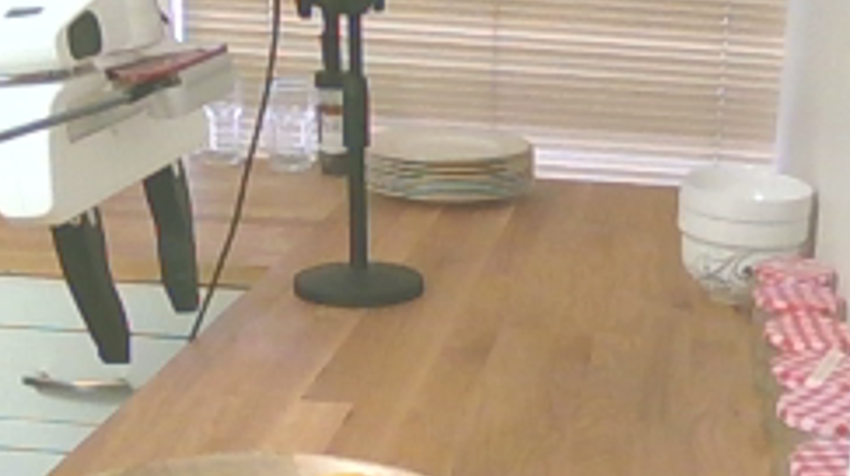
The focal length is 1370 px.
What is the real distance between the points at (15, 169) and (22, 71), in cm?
5.1
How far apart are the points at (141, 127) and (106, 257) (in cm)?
8.4
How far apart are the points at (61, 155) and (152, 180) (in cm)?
12.8
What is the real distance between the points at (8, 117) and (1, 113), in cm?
0.4
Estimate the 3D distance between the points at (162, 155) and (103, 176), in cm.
7.0
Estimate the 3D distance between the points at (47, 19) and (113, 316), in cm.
17.1
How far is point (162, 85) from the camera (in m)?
0.843
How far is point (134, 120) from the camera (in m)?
0.805
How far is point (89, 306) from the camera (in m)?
0.793
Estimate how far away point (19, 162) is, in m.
0.716
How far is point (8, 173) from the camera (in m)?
0.719
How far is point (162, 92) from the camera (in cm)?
84.3
